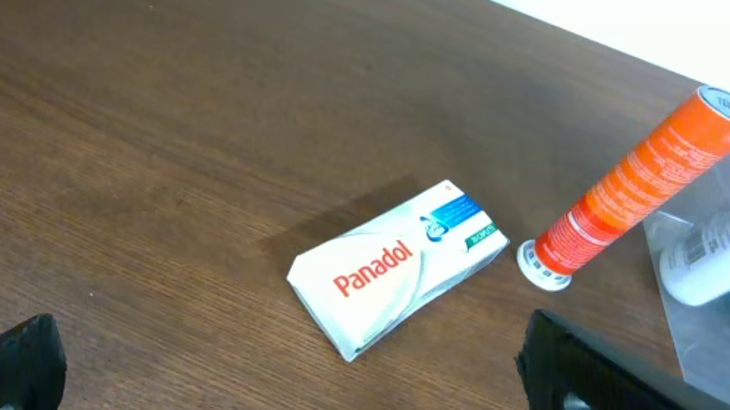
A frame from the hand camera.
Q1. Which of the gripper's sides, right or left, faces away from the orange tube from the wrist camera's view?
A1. left

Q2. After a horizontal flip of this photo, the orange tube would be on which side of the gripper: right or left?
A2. left

